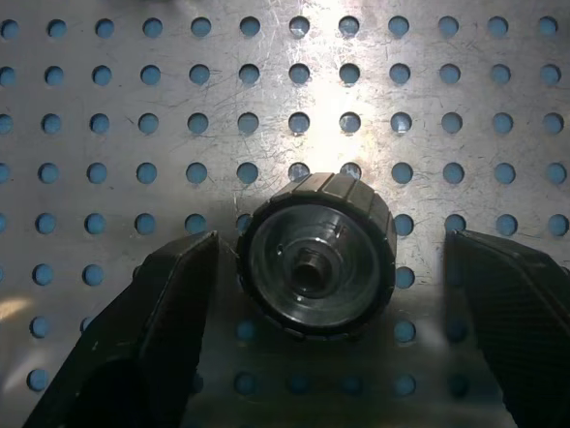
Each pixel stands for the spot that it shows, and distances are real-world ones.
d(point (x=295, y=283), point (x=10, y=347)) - 90 mm
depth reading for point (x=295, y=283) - 86 mm
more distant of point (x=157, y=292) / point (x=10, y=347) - Point (x=10, y=347)
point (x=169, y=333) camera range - 71 mm
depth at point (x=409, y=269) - 106 mm
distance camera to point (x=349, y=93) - 110 mm
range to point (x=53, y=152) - 114 mm
